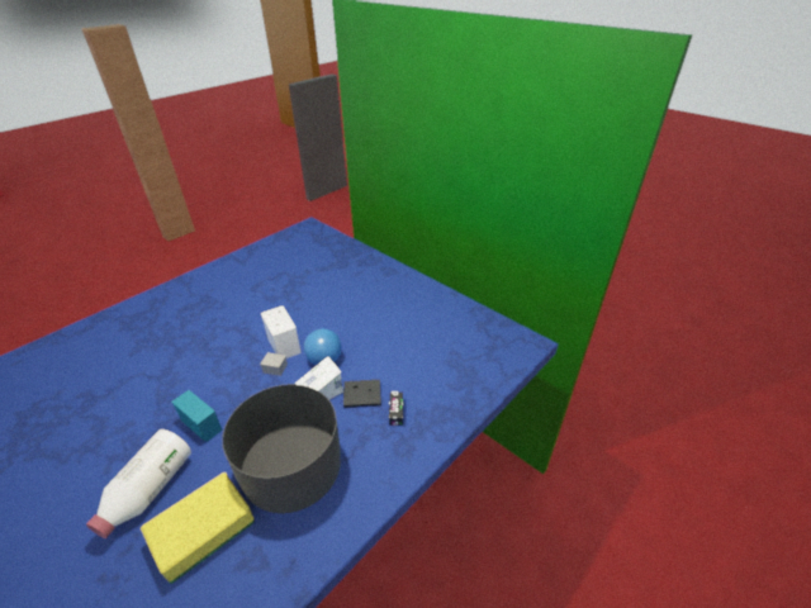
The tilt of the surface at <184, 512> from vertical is 90 deg.
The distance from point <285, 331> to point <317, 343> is 6.8 cm.
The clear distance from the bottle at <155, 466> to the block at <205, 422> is 3.0 cm.
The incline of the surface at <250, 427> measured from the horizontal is 88 deg.
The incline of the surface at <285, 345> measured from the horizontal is 90 deg.
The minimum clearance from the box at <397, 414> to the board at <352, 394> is 1.5 cm.
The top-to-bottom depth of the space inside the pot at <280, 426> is 9.0 cm.
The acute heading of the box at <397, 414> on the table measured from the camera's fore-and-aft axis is 1 deg.
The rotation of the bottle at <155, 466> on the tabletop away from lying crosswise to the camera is 69 deg.
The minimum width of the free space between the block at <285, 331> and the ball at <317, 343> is 1.9 cm.
